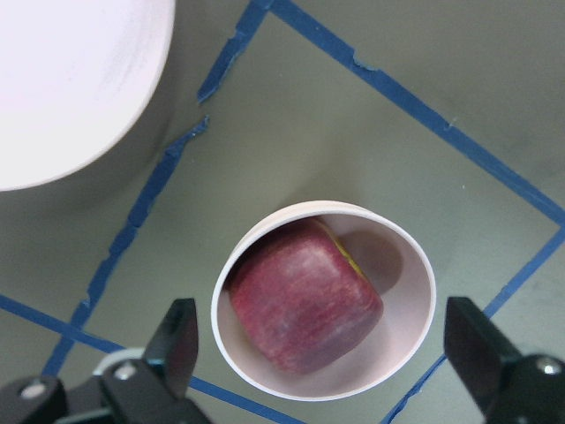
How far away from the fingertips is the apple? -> 4.7cm.
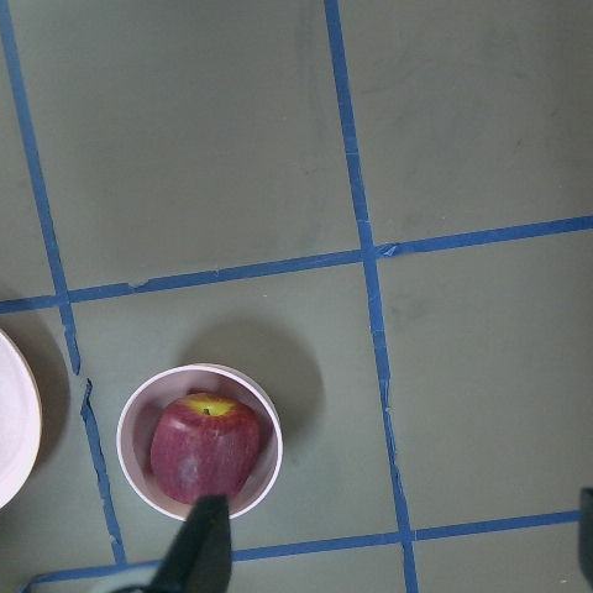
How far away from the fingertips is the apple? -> 27.5cm.
